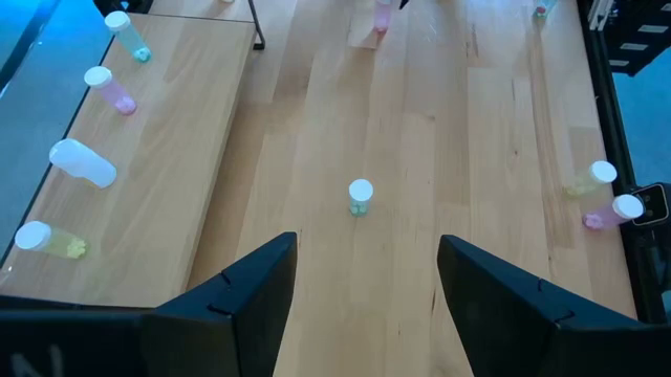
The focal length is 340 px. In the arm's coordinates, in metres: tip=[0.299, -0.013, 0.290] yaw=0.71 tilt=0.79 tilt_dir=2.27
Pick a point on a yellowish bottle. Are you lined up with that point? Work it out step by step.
Yellowish bottle: at (40, 237)
Where the gripper would land if lowered straight down: (345, 322)
Offset right in the picture ≈ -0.285 m
Offset up in the picture ≈ 0.064 m
Picture right, in the arm's axes = (cos(yaw), sin(yaw)) = (cos(0.71), sin(0.71)) = (0.758, 0.652)
Picture up, in the arm's axes = (-sin(yaw), cos(yaw)) = (-0.652, 0.758)
Move = offset right · picture right + offset up · picture up = -0.285 · (0.758, 0.652) + 0.064 · (-0.652, 0.758) = (-0.258, -0.137) m
New position = tip + move = (0.299, -0.013) + (-0.258, -0.137) = (0.041, -0.150) m
Distance to move = √((-0.258)² + (-0.137)²) = 0.292 m
Lined up (within 0.02 m)? 0.292 ≥ 0.02, so no
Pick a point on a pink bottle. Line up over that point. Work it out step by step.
Pink bottle: at (99, 79)
Where the gripper would land if lowered straight down: (345, 322)
Offset right in the picture ≈ -0.274 m
Offset up in the picture ≈ 0.242 m
Picture right, in the arm's axes = (cos(yaw), sin(yaw)) = (cos(0.71), sin(0.71)) = (0.758, 0.652)
Picture up, in the arm's axes = (-sin(yaw), cos(yaw)) = (-0.652, 0.758)
Move = offset right · picture right + offset up · picture up = -0.274 · (0.758, 0.652) + 0.242 · (-0.652, 0.758) = (-0.365, 0.005) m
New position = tip + move = (0.299, -0.013) + (-0.365, 0.005) = (-0.066, -0.008) m
Distance to move = √((-0.365)² + 0.005²) = 0.365 m
Lined up before moving (within 0.02 m)? 0.365 ≥ 0.02, so no
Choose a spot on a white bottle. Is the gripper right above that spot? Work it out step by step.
White bottle: at (73, 156)
Where the gripper would land if lowered straight down: (345, 322)
Offset right in the picture ≈ -0.279 m
Offset up in the picture ≈ 0.149 m
Picture right, in the arm's axes = (cos(yaw), sin(yaw)) = (cos(0.71), sin(0.71)) = (0.758, 0.652)
Picture up, in the arm's axes = (-sin(yaw), cos(yaw)) = (-0.652, 0.758)
Move = offset right · picture right + offset up · picture up = -0.279 · (0.758, 0.652) + 0.149 · (-0.652, 0.758) = (-0.309, -0.069) m
New position = tip + move = (0.299, -0.013) + (-0.309, -0.069) = (-0.010, -0.082) m
Distance to move = √((-0.309)² + (-0.069)²) = 0.317 m
Lined up (within 0.02 m)? 0.317 ≥ 0.02, so no
